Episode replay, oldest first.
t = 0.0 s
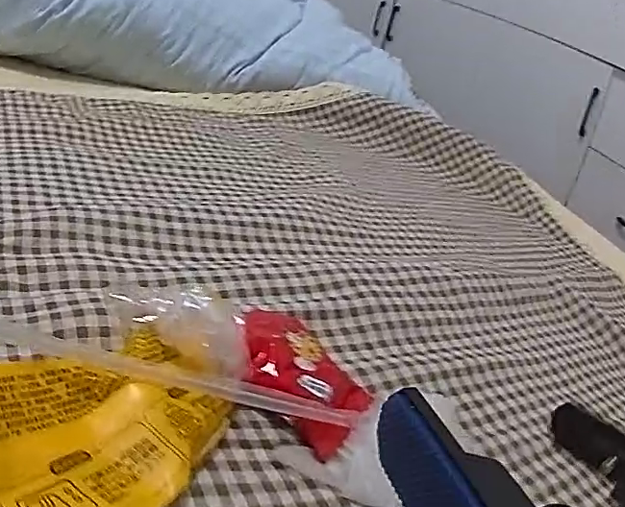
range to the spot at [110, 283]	35.0 cm
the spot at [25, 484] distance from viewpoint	16.9 cm
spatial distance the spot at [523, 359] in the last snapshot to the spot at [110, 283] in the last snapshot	31.4 cm
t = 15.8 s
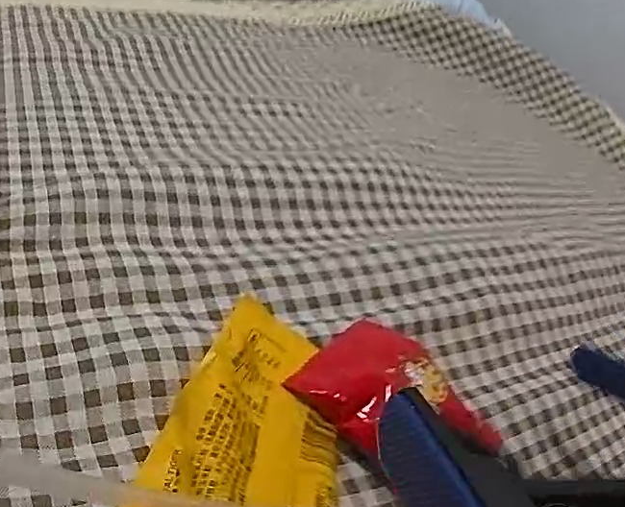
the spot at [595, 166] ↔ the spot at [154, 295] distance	53.9 cm
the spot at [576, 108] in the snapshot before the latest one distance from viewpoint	132.6 cm
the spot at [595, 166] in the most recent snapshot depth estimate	60.6 cm
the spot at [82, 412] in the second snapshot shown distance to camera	19.6 cm
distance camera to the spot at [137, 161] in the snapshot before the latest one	53.7 cm
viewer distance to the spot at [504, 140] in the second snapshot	55.7 cm
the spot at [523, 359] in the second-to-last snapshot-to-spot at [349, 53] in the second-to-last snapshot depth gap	47.4 cm
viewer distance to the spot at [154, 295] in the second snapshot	25.5 cm
